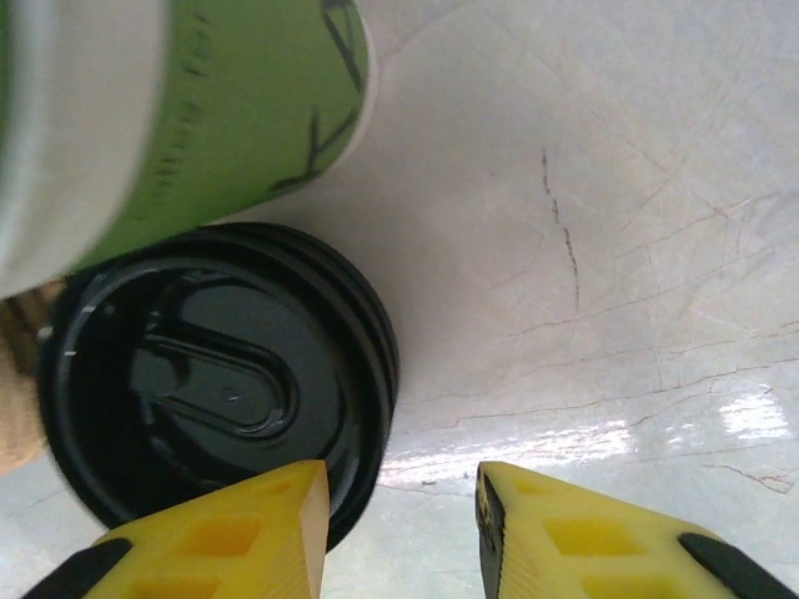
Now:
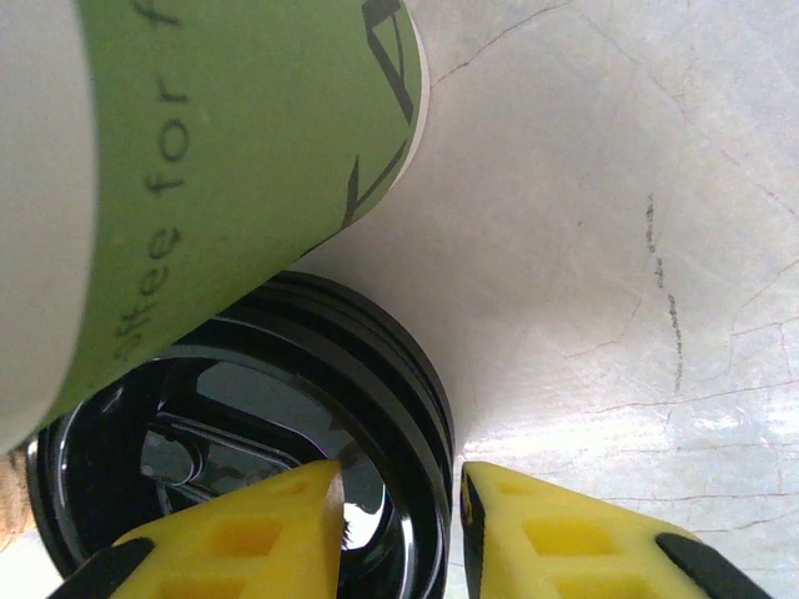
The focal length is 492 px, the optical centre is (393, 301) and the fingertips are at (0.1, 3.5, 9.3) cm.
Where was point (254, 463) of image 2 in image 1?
[231, 377]
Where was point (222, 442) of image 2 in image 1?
[204, 357]
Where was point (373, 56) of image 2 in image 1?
[329, 33]
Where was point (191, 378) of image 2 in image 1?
[179, 304]
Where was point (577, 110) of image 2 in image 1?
[484, 82]
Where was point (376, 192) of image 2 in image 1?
[333, 148]
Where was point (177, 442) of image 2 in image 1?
[163, 358]
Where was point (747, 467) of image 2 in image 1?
[635, 370]
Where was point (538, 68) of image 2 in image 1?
[453, 50]
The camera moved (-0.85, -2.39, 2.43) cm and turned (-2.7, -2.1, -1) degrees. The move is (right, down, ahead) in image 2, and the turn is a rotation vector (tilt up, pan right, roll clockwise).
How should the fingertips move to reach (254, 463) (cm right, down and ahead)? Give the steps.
Match in image 1: (231, 377)
Lens distortion: small
Corrected for the turn = (231, 377) rotated by (2.7, 2.1, 1) degrees = (251, 350)
Disparity in y = 350 - 463 = -113 px
Pixels from centre = 350 - 301 = 49 px
Depth = (focal length × move down - pixels from centre × move ahead) / disparity = (492 × (-2.39) - 49 × 2.43) / (-113) = (-1175.88 - 119.07) / (-113) = -1294.95 / (-113) = 11.5 cm
Right of the camera = (x - centre x) × depth / focal length = (254 - 393) × 11.5 / 492 = -3.2 cm
Down from the camera = (y - centre y) × depth / focal length = (463 - 301) × 11.5 / 492 = 3.8 cm
From the fingertips = (right, down, depth) - fingertips = (-3.2, 3.8, 11.5) - (0.1, 3.5, 9.3) = (-3.3, 0.3, 2.2) cm
Is that point where the fingertips would close? no
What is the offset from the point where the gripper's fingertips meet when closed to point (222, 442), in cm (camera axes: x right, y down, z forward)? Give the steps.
Match in image 1: (204, 357)
Lens distortion: small
Corrected for the turn = (204, 357) rotated by (2.7, 2.1, 1) degrees = (224, 330)
Disparity in y = 330 - 442 = -112 px
Pixels from centre = 330 - 301 = 29 px
Depth = (focal length × move down - pixels from centre × move ahead) / disparity = (492 × (-2.39) - 29 × 2.43) / (-112) = (-1175.88 - 70.47) / (-112) = -1246.35 / (-112) = 11.1 cm
Right of the camera = (x - centre x) × depth / focal length = (222 - 393) × 11.1 / 492 = -3.9 cm
Down from the camera = (y - centre y) × depth / focal length = (442 - 301) × 11.1 / 492 = 3.2 cm
From the fingertips = (right, down, depth) - fingertips = (-3.9, 3.2, 11.1) - (0.1, 3.5, 9.3) = (-4.0, -0.3, 1.8) cm
Is that point where the fingertips would close? no
